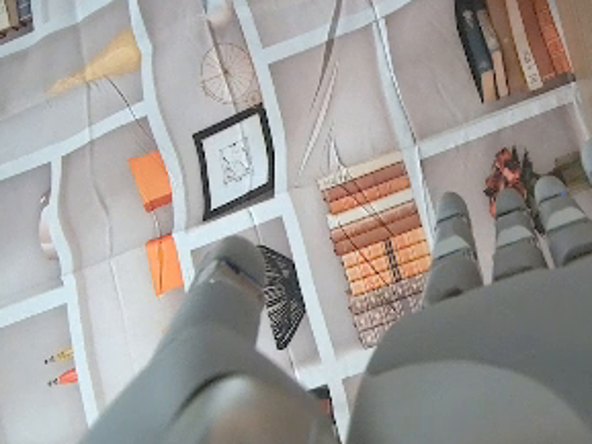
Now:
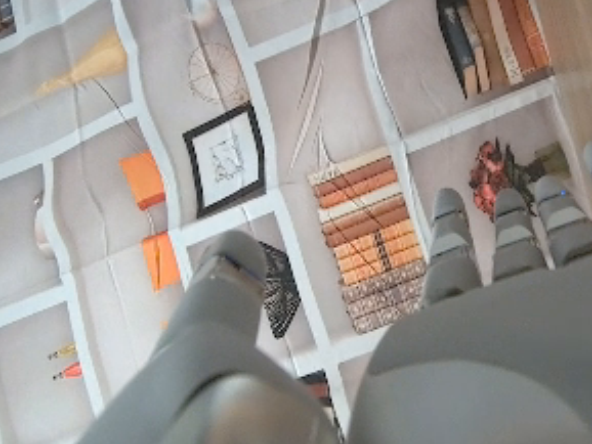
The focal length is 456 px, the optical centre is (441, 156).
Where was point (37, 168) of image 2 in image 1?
[46, 166]
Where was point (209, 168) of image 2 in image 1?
[218, 170]
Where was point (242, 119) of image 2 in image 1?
[253, 121]
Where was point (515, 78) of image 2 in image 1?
[534, 84]
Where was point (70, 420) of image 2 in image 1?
[63, 429]
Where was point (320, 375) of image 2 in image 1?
[324, 390]
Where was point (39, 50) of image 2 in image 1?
[55, 48]
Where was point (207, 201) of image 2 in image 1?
[215, 203]
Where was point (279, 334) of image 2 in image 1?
[283, 345]
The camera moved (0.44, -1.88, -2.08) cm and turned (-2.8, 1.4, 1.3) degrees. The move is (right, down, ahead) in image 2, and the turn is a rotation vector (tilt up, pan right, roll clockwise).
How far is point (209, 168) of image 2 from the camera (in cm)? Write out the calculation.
In image 1: (218, 170)
Lens distortion: small
Without the rotation = (218, 170) rotated by (2.8, -1.4, -1.3) degrees = (204, 153)
Parallax in y = 153 − 168 = -15 px
Pixels from centre = 153 − 156 = -3 px
Depth = (focal length × move down − pixels from centre × move ahead) ÷ parallax = (456 × (-1.88) − (-3) × (-2.08)) ÷ (-15) = (-857.28 − 6.24) ÷ (-15) = -863.52 ÷ (-15) = 57.6 cm
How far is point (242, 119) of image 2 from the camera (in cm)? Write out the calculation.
In image 1: (253, 121)
Lens distortion: small
Without the rotation = (253, 121) rotated by (2.8, -1.4, -1.3) degrees = (238, 102)
Parallax in y = 102 − 119 = -17 px
Pixels from centre = 102 − 156 = -54 px
Depth = (focal length × move down − pixels from centre × move ahead) ÷ parallax = (456 × (-1.88) − (-54) × (-2.08)) ÷ (-17) = (-857.28 − 112.32) ÷ (-17) = -969.6 ÷ (-17) = 57.0 cm
